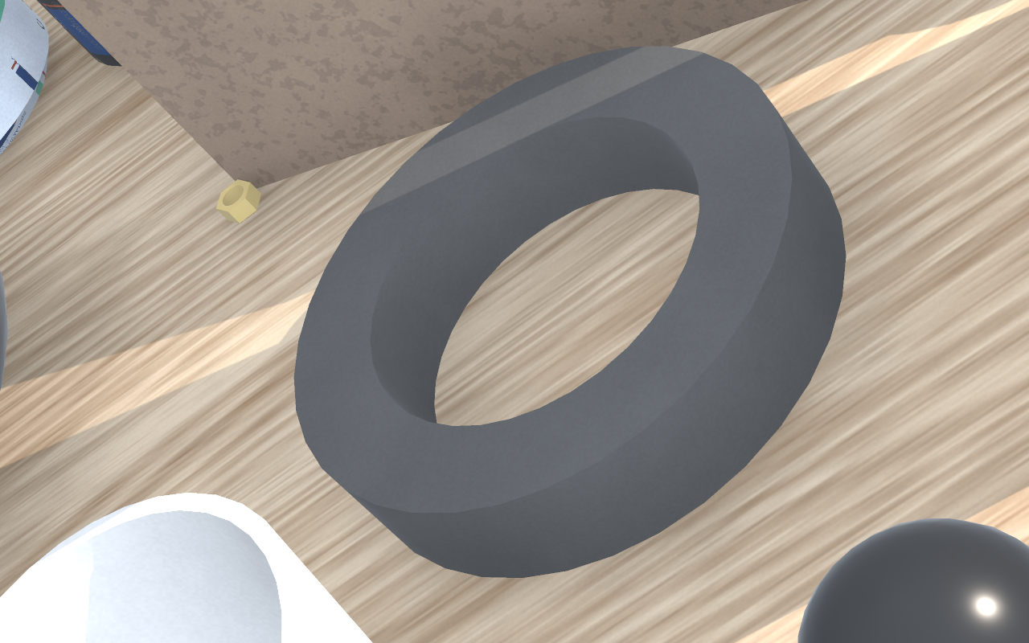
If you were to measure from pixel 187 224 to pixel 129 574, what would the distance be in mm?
228

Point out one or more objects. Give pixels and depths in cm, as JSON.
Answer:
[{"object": "nut", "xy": [239, 201], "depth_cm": 49.8}]

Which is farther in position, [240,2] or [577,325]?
[240,2]

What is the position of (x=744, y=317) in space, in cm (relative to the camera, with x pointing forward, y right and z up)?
(34.9, 4.1, 0.1)

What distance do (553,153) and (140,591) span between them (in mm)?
156

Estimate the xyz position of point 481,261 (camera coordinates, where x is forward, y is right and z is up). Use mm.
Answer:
(432, -7, 13)

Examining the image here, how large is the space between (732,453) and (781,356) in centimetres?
2.0

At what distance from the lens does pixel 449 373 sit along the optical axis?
0.422 meters

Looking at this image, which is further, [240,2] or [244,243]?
[244,243]

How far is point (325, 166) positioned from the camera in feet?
1.628

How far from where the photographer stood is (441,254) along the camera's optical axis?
0.425 m

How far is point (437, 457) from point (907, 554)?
116 mm

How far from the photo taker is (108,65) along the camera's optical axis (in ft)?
1.901

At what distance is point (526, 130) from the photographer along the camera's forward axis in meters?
0.418

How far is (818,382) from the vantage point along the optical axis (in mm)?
364

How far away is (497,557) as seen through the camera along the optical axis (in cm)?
37.0

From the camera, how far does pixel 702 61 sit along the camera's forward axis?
0.399 meters

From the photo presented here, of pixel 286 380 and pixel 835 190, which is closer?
pixel 835 190
